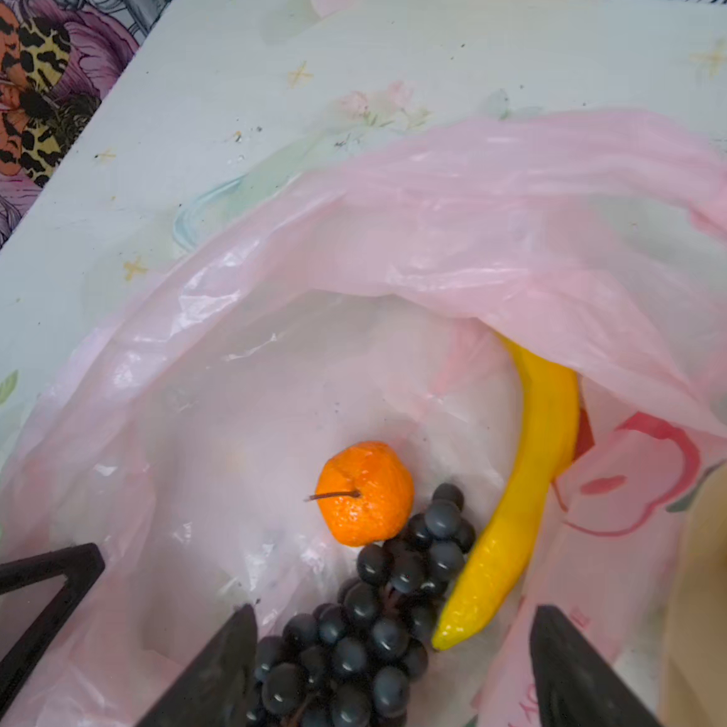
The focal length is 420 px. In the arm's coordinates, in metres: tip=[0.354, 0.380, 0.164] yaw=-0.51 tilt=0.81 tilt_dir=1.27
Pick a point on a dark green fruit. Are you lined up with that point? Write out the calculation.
Dark green fruit: at (283, 690)
Going straight down, the gripper lands at: (444, 581)
Offset right in the image ≈ -0.070 m
Offset up in the image ≈ -0.040 m
Image right, in the arm's axes = (cos(yaw), sin(yaw)) = (cos(-0.51), sin(-0.51)) = (0.873, -0.488)
Image up, in the arm's axes = (-sin(yaw), cos(yaw)) = (0.488, 0.873)
Move = offset right * image right + offset up * image up = -0.070 * (0.873, -0.488) + (-0.040) * (0.488, 0.873) = (-0.081, -0.001) m
New position = tip + move = (0.354, 0.380) + (-0.081, -0.001) = (0.273, 0.379) m
Distance to move = sqrt((-0.081)^2 + (-0.001)^2) = 0.081 m
Lined up (within 0.02 m)? 0.081 >= 0.02, so no
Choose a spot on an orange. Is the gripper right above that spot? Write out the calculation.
Orange: at (363, 491)
Going straight down, the gripper lands at: (444, 581)
Offset right in the image ≈ -0.039 m
Offset up in the image ≈ 0.041 m
Image right, in the arm's axes = (cos(yaw), sin(yaw)) = (cos(-0.51), sin(-0.51)) = (0.873, -0.488)
Image up, in the arm's axes = (-sin(yaw), cos(yaw)) = (0.488, 0.873)
Move = offset right * image right + offset up * image up = -0.039 * (0.873, -0.488) + 0.041 * (0.488, 0.873) = (-0.014, 0.055) m
New position = tip + move = (0.354, 0.380) + (-0.014, 0.055) = (0.340, 0.435) m
Distance to move = sqrt((-0.014)^2 + 0.055^2) = 0.057 m
Lined up (within 0.02 m)? 0.057 >= 0.02, so no
